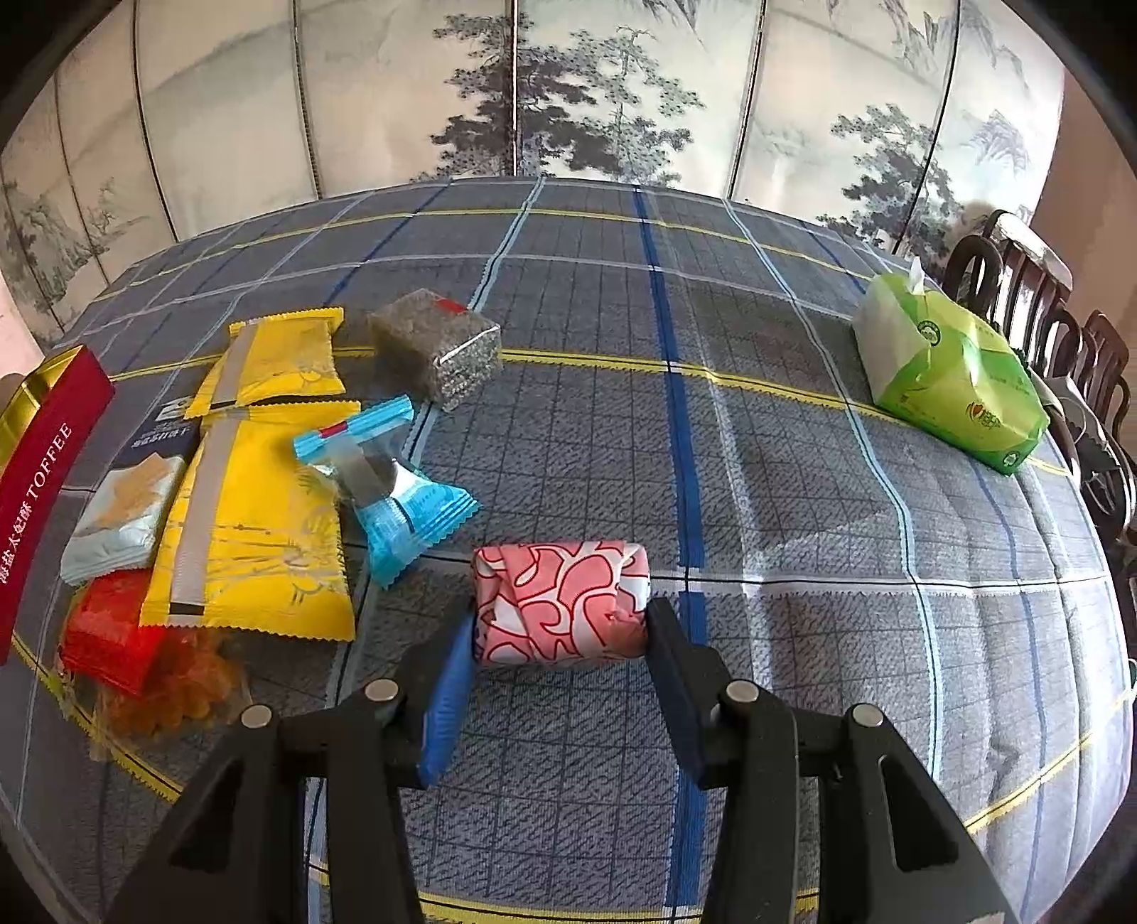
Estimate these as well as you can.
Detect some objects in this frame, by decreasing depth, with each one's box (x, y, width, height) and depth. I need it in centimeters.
1. yellow snack packet: [184, 307, 161, 111], 16.5 cm
2. clear wrapped brown snack: [368, 289, 134, 123], 16.1 cm
3. blue candy wrapper: [294, 396, 184, 193], 13.0 cm
4. yellow snack packet: [139, 401, 221, 239], 11.1 cm

